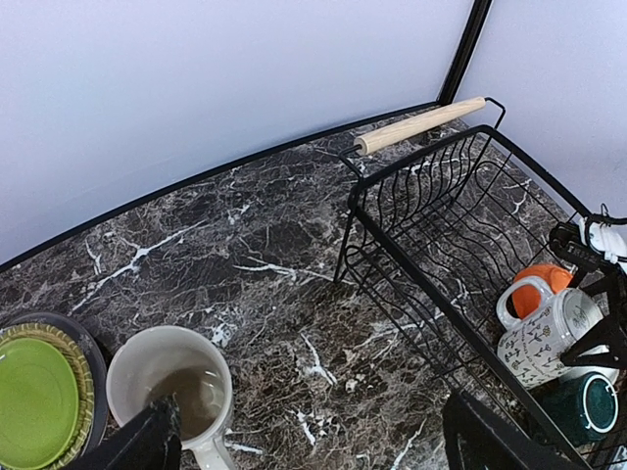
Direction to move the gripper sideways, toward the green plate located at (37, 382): left.
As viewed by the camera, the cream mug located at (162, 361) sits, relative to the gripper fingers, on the left.
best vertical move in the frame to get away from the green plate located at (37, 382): up
